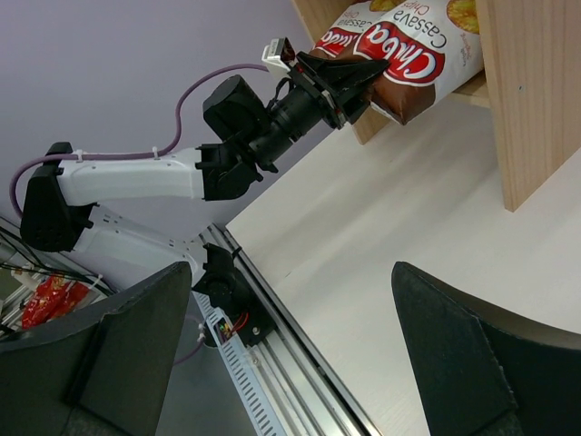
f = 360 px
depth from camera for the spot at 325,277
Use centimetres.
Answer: Looking through the camera, the spot at 325,277 is about 66.3cm away.
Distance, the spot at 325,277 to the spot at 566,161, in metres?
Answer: Straight-line distance, the spot at 325,277 to the spot at 566,161: 0.443m.
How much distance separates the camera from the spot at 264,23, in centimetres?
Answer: The estimated depth of the spot at 264,23 from the camera is 78.5cm.
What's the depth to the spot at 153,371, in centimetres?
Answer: The depth of the spot at 153,371 is 11.0cm.
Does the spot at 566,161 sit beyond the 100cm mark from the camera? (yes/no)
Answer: no
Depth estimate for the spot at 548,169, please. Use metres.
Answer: The spot at 548,169 has a depth from the camera of 0.554m.
